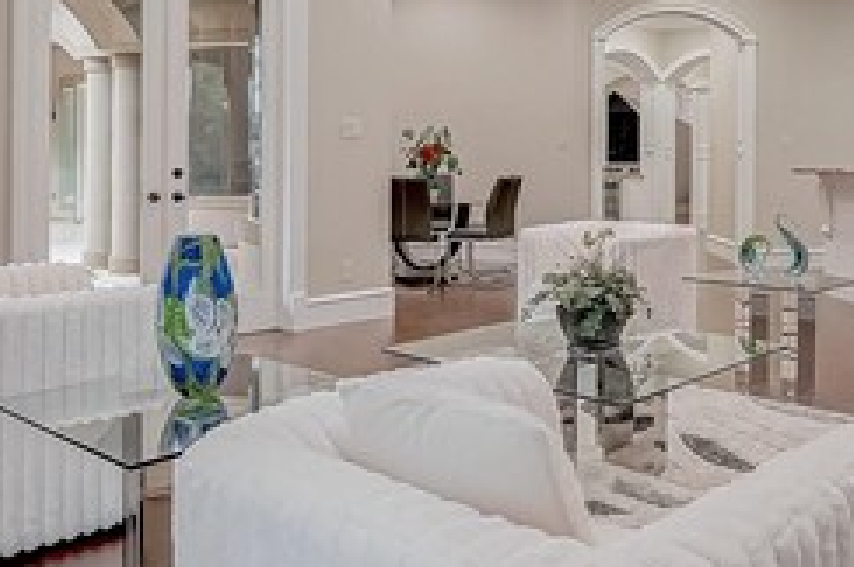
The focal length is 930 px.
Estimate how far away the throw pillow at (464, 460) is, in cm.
125.3
